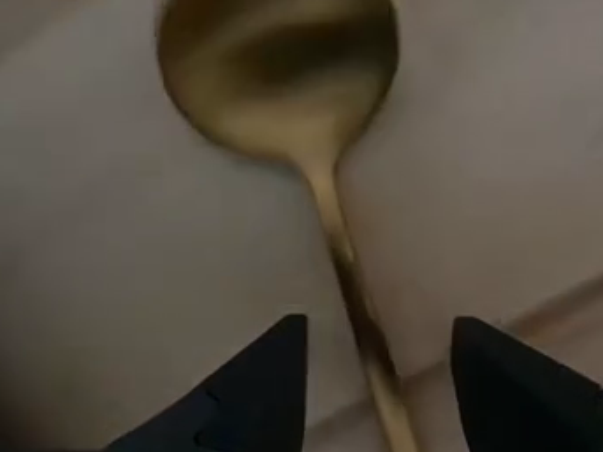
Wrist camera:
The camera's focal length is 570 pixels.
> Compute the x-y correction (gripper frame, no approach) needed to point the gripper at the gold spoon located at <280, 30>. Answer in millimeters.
20 mm to the left, 57 mm up
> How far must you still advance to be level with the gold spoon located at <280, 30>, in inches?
0.4 in
